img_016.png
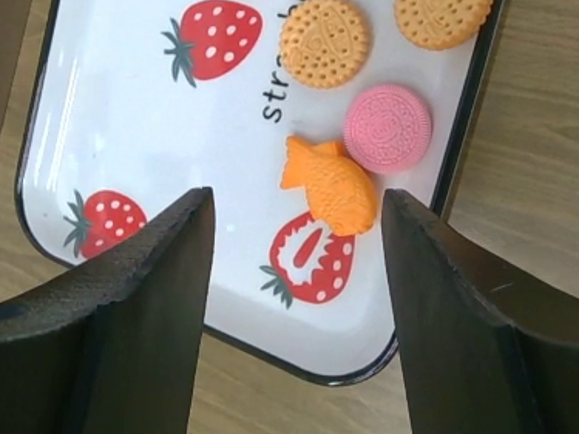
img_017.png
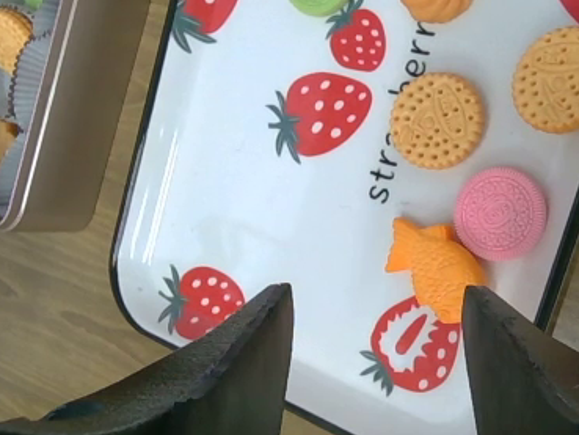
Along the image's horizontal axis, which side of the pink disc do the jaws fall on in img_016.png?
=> Left
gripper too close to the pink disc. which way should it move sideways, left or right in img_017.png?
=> Left
